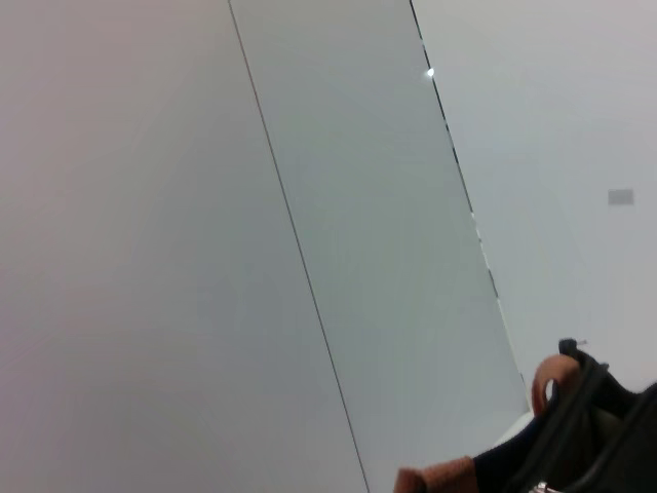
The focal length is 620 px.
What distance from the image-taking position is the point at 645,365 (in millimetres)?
772

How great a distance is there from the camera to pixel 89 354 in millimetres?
417

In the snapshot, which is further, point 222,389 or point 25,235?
point 222,389

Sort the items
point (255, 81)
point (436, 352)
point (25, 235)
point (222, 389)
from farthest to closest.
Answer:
point (436, 352) → point (255, 81) → point (222, 389) → point (25, 235)

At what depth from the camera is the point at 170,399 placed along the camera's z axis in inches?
17.90

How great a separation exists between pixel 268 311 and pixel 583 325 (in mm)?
463

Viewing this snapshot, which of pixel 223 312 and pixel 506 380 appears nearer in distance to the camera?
pixel 223 312

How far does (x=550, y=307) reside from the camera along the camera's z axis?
824 millimetres

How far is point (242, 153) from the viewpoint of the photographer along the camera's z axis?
564mm

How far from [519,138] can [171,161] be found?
1.604 ft

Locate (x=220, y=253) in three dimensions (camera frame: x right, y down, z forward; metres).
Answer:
(-0.084, 0.003, 0.519)

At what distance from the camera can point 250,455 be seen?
1.630 feet

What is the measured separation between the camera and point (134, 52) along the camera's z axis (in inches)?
19.69

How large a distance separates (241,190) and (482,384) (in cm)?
42.3

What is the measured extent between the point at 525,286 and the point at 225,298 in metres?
0.479

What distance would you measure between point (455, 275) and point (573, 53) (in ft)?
0.986

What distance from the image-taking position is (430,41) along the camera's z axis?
85.1 centimetres

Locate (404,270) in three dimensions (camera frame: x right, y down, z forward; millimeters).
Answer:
(96, 25, 716)

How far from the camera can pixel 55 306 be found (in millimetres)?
408

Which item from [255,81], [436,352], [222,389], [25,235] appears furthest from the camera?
[436,352]

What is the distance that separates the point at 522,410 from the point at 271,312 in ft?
1.517

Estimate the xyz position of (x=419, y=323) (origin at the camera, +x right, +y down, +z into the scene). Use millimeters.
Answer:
(112, 84, 714)

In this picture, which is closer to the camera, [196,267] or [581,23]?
[196,267]
